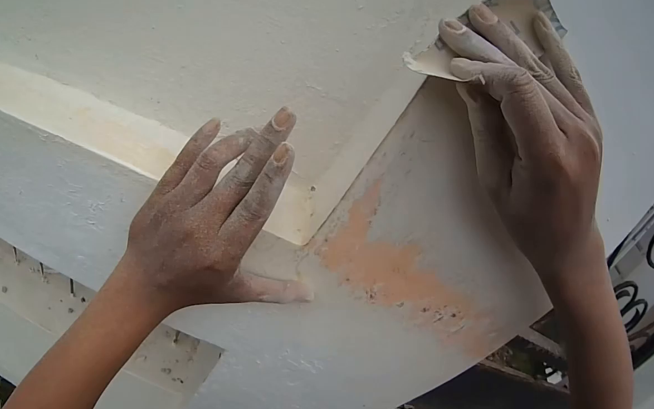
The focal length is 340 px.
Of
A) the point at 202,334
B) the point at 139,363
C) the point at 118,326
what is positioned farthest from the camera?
the point at 139,363

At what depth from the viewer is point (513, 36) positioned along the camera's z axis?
0.135 meters

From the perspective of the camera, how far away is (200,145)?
0.193 m

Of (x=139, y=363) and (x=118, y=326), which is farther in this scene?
(x=139, y=363)

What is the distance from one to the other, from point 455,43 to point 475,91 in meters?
0.026

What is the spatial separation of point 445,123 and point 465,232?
7.7cm

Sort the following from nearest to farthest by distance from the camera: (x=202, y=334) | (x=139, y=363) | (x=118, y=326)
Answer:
(x=118, y=326), (x=202, y=334), (x=139, y=363)

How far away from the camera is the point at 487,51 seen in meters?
0.136

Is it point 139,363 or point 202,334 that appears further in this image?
point 139,363

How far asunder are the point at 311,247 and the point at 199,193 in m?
0.084

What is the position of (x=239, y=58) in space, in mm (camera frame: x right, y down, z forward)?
(-57, -103, 217)

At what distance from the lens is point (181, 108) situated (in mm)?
240

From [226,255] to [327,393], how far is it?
25.8cm

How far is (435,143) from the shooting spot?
0.601 ft

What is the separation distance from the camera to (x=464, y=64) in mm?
139

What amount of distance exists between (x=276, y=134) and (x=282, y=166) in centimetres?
2.1

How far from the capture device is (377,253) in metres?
0.230

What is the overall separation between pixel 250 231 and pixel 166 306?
93 millimetres

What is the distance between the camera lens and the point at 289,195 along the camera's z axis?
26.4 cm

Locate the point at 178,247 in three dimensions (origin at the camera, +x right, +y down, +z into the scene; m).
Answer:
(-0.088, 0.025, 0.189)

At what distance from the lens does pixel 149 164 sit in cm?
20.7

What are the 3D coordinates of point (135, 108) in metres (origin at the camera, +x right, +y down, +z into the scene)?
(-0.150, -0.082, 0.239)
